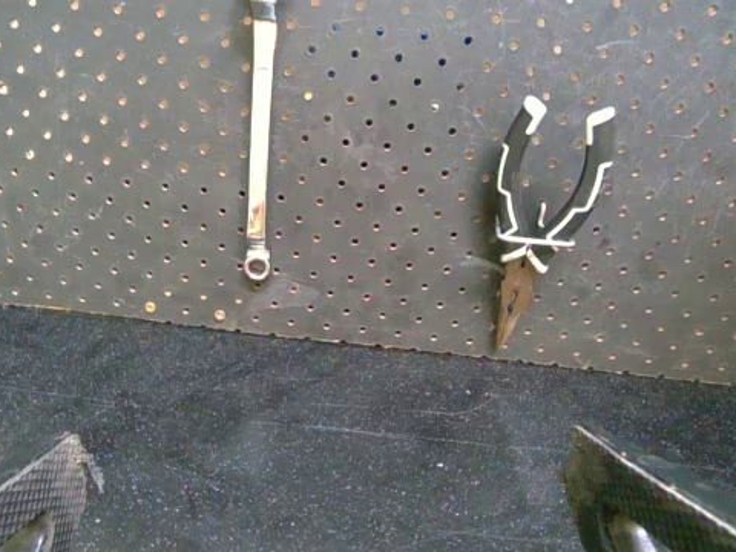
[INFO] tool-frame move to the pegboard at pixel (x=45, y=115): Left 18.9 cm, up 2.5 cm, forward 25.0 cm
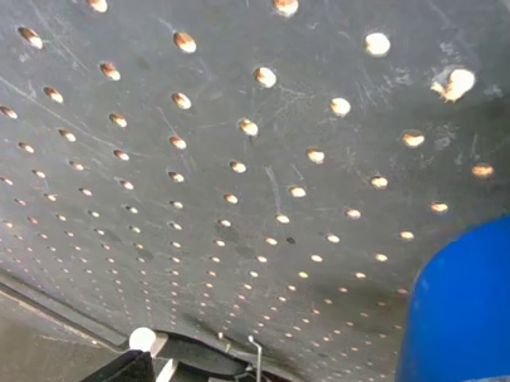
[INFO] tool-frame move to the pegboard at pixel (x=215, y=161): Left 3.2 cm, up 3.1 cm, forward 5.4 cm
